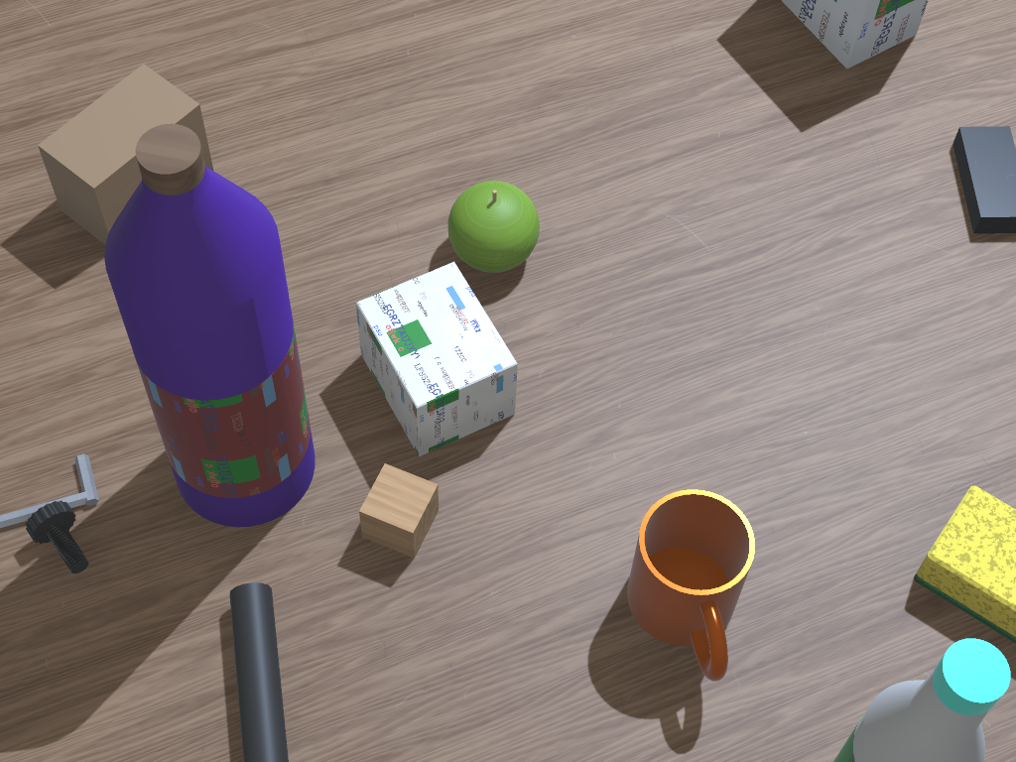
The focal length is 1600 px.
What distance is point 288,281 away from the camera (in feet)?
3.548

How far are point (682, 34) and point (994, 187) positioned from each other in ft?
0.852

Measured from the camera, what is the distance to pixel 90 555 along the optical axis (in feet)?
3.196

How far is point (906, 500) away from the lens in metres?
1.008

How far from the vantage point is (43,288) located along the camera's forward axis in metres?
1.073

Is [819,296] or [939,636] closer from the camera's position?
[939,636]

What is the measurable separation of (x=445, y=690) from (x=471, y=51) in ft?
1.633

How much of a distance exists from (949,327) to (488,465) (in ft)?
1.074

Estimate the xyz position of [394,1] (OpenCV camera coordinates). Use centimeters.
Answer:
(-8.6, -28.8, 121.6)

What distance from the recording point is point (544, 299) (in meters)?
1.079

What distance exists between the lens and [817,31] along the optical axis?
120.3 centimetres

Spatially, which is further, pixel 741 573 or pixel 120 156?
pixel 120 156

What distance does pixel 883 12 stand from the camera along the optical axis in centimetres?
115.6

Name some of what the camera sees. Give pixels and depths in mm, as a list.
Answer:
- mug (693, 559): 979 mm
- box (437, 358): 979 mm

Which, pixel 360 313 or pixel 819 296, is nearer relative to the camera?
pixel 360 313

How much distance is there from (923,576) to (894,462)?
0.279 feet

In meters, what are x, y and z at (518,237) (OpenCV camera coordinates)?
(0.007, -0.094, 1.050)

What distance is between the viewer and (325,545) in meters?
0.982
